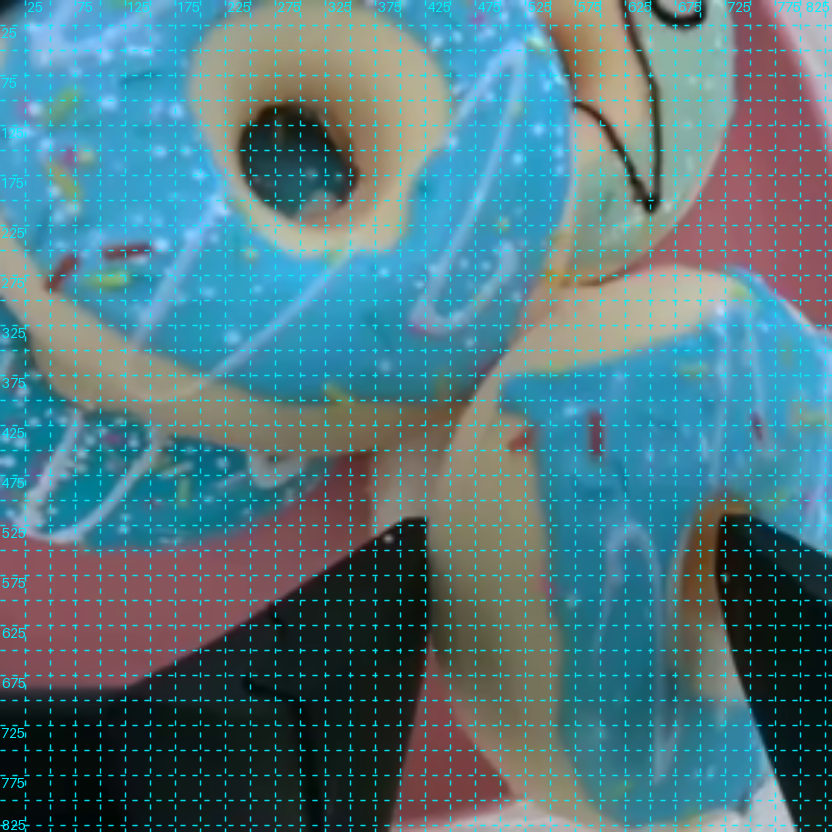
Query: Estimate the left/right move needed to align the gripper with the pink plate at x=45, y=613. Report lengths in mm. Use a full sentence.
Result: The arm's lateral step to align the jaws with the pink plate at x=45, y=613 is 91 millimetres left.
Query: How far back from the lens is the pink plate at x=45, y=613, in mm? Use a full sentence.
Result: The camera sees the pink plate at x=45, y=613 at a depth of 128 millimetres.
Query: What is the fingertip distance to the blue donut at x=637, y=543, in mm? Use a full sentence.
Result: Measured from the fingertips, the blue donut at x=637, y=543 is 17 millimetres away.
